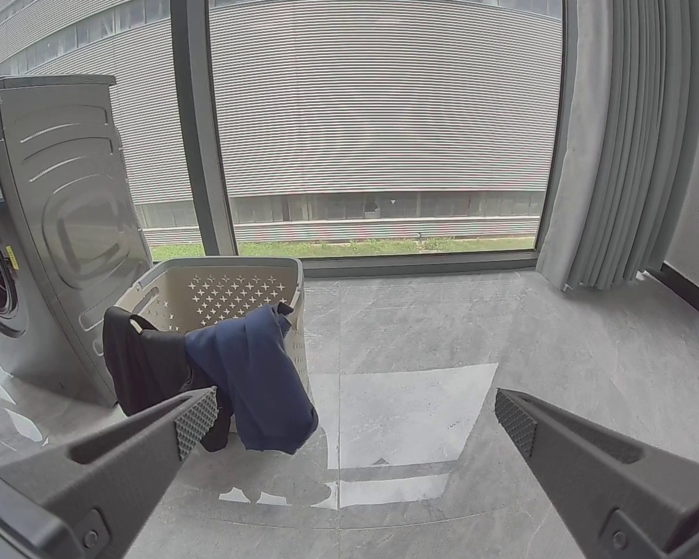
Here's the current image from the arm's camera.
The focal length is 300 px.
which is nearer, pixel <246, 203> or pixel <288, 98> The nearer one is pixel <288, 98>.
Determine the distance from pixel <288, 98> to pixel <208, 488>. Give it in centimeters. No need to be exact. 120 cm
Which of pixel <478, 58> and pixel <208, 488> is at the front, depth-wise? Pixel <208, 488> is nearer.
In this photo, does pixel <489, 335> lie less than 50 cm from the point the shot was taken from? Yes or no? no
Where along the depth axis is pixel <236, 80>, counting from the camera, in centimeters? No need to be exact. 92 cm.
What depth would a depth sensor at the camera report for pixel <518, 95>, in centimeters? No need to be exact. Approximately 97 cm.
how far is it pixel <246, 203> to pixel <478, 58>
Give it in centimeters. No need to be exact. About 110 cm, straight-line.
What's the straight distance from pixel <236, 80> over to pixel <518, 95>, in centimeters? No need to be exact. Estimated: 111 cm.
